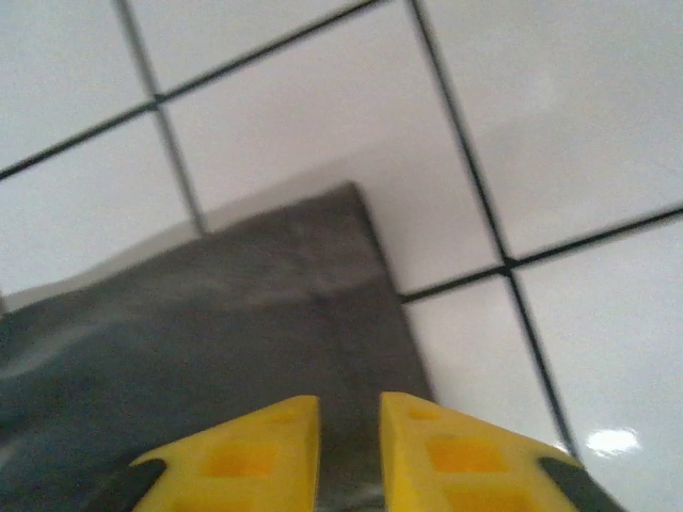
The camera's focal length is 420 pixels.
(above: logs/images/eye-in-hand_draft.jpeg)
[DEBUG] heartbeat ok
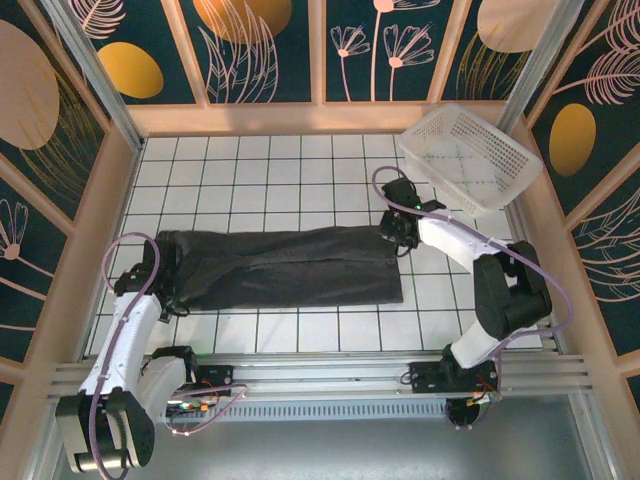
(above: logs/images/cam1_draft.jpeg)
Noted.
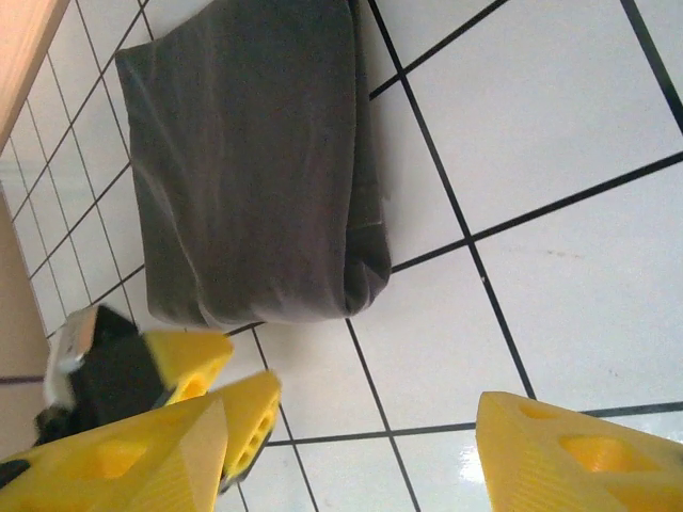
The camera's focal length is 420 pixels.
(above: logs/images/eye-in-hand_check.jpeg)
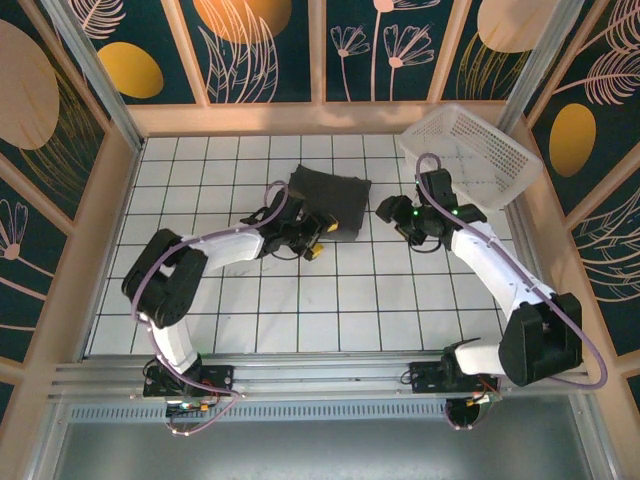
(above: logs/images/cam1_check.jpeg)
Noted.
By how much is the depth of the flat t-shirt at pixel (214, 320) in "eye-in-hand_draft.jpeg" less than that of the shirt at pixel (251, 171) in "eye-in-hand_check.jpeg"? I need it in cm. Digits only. 13.2
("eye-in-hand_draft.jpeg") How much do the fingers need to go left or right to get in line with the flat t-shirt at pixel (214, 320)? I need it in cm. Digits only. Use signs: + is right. -5.1
